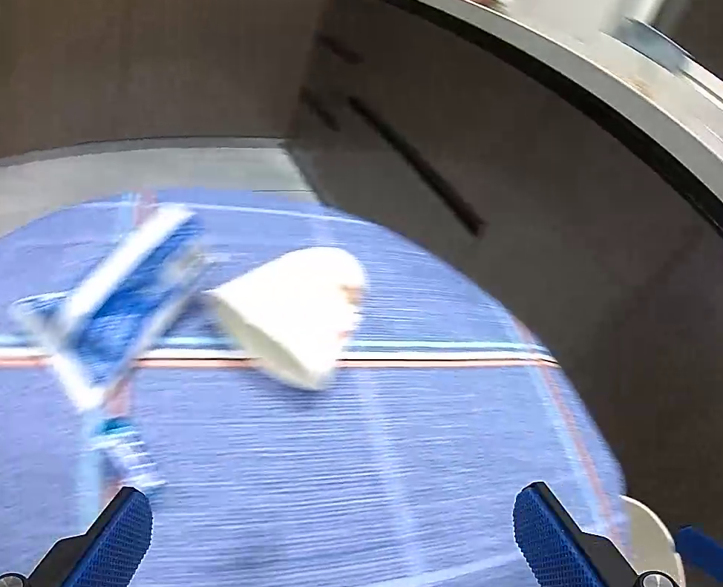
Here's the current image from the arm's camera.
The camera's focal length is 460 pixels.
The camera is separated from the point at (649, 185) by fifty-eight centimetres.
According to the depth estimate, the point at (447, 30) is ninety-one centimetres from the camera.
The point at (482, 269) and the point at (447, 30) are fifty-six centimetres apart.
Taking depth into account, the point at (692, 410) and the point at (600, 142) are forty-three centimetres apart.
